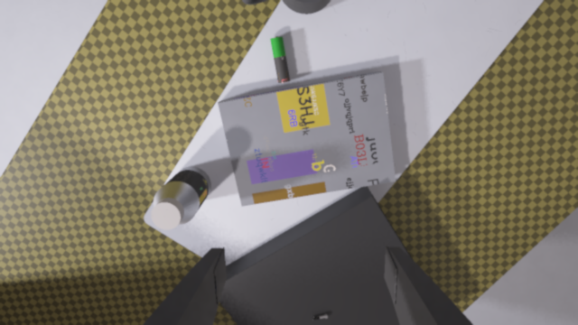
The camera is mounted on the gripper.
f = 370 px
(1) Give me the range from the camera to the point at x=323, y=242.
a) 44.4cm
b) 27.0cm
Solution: a
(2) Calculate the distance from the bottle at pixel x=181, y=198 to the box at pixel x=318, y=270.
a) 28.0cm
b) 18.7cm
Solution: b
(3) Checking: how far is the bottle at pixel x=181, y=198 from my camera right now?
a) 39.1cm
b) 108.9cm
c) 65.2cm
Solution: a
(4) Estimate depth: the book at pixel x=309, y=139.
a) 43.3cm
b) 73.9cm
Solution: a
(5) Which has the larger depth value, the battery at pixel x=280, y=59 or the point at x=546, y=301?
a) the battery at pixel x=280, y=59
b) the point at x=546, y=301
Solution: b
